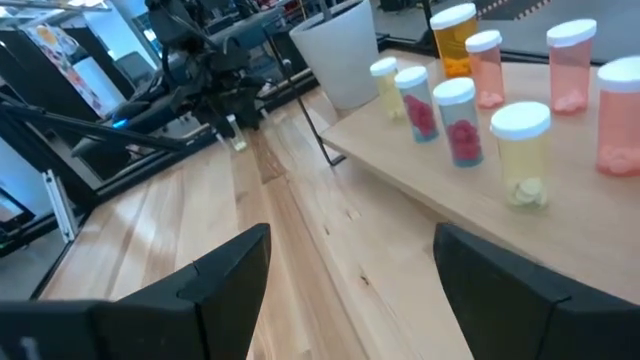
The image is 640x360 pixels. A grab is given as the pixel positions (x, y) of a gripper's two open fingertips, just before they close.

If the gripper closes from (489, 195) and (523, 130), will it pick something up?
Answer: Yes

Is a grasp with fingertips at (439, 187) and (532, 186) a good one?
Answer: No

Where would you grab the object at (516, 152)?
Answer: [[476, 166], [578, 155]]

